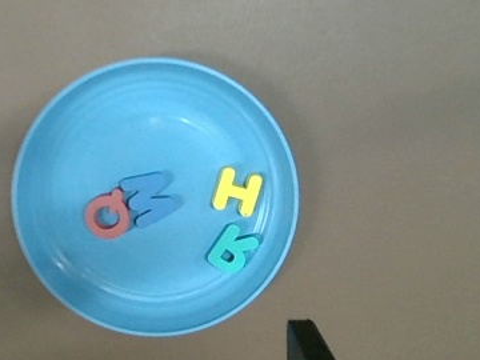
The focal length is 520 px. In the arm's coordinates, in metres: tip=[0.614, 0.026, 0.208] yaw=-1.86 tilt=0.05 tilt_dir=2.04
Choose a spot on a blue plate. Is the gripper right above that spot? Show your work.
Blue plate: pixel (143, 119)
Going straight down, the gripper lands at: (163, 181)
Gap right in the image ≈ -0.013 m
Gap up in the image ≈ 0.044 m
Image right, in the arm's axes = (cos(yaw), sin(yaw)) = (cos(-1.86), sin(-1.86)) = (-0.285, -0.958)
Image up, in the arm's axes = (-sin(yaw), cos(yaw)) = (0.958, -0.285)
Move = gap right × image right + gap up × image up = -0.013 × (-0.285, -0.958) + 0.044 × (0.958, -0.285) = (0.046, 0.000) m
Goal = tip + move = (0.614, 0.026) + (0.046, 0.000) = (0.660, 0.026) m
Distance to move = √(0.046² + 0.000²) = 0.046 m
Lined up (within 0.02 m)? 0.046 ≥ 0.02, so no
